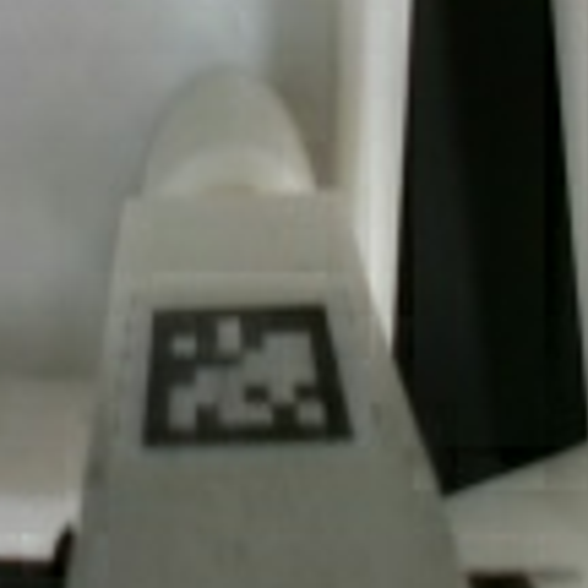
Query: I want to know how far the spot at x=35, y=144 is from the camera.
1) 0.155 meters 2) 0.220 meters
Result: 1)
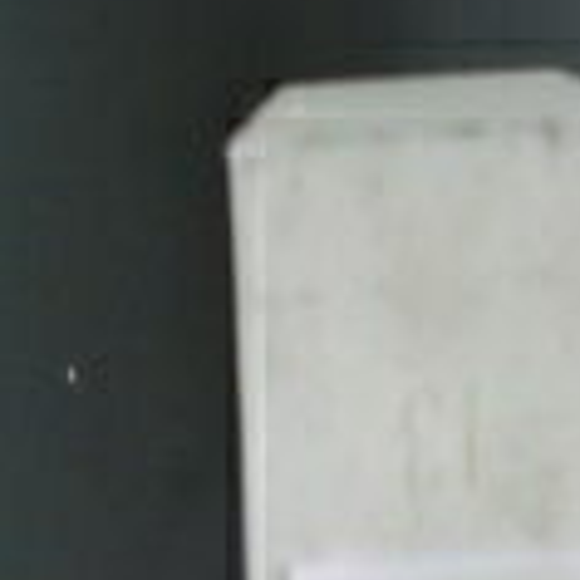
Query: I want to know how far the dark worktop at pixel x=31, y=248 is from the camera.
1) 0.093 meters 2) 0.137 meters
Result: 2)
